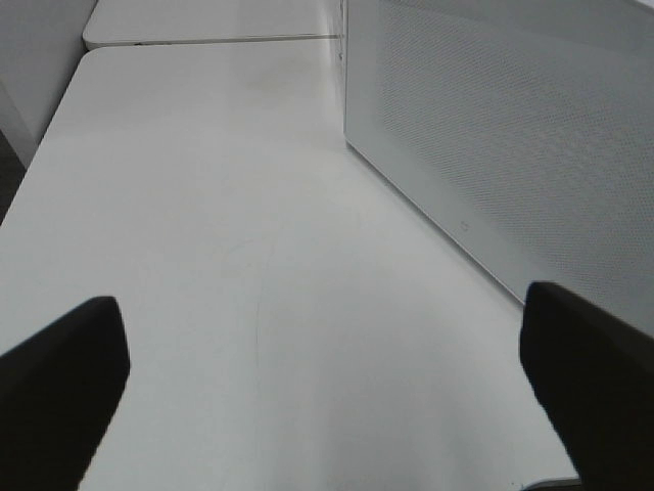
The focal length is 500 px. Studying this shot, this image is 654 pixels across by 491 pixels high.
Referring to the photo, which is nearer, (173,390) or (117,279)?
(173,390)

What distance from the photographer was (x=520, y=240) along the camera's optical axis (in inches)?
14.94

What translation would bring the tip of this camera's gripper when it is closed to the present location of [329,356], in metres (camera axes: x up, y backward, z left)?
(-0.072, -0.273, -0.003)

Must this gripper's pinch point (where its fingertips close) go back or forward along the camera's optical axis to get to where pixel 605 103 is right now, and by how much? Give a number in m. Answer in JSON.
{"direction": "forward", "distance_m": 0.153}

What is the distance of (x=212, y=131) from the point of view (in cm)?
58.2

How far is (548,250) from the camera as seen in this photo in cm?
35.9

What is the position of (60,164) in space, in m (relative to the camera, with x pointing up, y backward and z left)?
(0.064, -0.552, 0.287)

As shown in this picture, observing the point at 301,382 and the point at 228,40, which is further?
the point at 228,40

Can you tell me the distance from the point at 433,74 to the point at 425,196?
0.404 feet

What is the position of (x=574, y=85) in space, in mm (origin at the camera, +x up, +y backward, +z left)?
(77, -286, -140)

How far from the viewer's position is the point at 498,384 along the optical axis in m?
0.38

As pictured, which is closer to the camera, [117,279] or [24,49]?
[117,279]

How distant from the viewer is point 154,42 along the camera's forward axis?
2.349 feet

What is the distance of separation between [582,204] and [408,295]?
162mm

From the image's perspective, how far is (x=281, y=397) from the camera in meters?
0.37

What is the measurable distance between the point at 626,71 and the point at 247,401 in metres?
0.32

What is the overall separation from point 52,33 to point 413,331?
58.0 cm

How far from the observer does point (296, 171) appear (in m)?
0.53

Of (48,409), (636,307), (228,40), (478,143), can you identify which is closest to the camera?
(48,409)

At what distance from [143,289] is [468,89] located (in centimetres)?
31.1

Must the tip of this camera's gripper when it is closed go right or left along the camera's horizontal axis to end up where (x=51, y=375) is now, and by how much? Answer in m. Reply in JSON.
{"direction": "left", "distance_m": 0.049}

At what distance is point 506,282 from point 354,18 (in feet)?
0.85

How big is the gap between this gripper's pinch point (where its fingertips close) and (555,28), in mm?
247

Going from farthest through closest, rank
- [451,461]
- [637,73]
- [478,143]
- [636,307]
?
1. [478,143]
2. [451,461]
3. [636,307]
4. [637,73]

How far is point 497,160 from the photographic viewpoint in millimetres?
363

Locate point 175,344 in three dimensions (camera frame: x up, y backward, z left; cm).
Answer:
(-9.7, -40.4, 12.0)

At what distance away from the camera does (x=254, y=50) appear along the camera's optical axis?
69.4 centimetres
